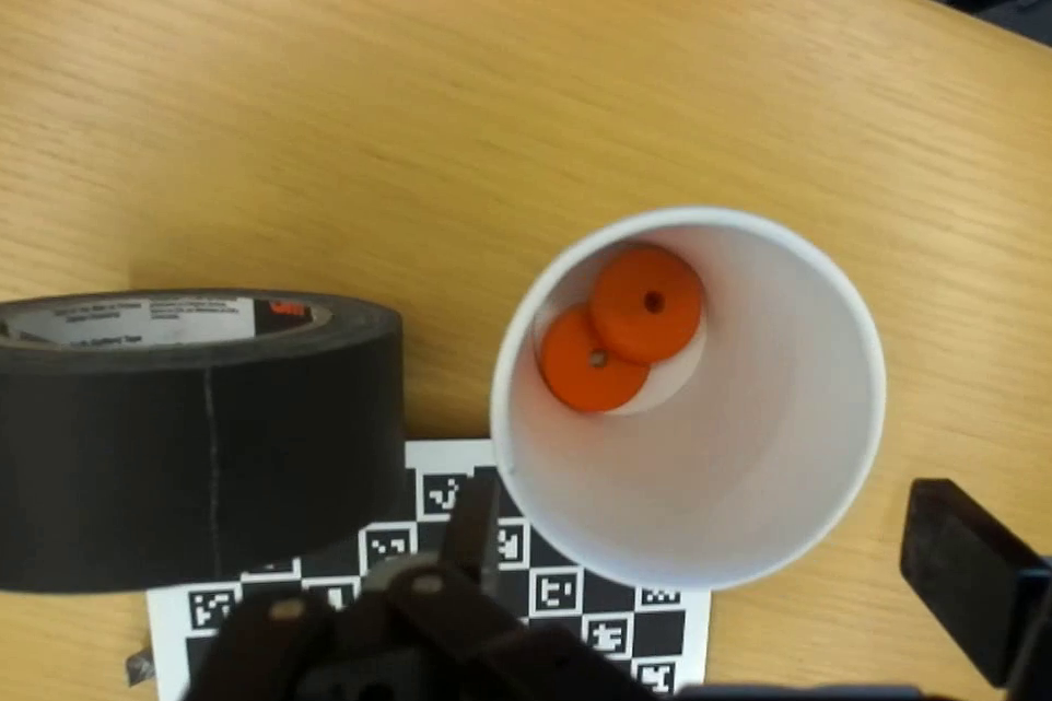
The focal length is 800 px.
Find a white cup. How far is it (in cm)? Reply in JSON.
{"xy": [780, 436], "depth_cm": 21.5}
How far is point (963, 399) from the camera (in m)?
0.30
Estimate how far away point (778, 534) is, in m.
0.19
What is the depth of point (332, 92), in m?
0.26
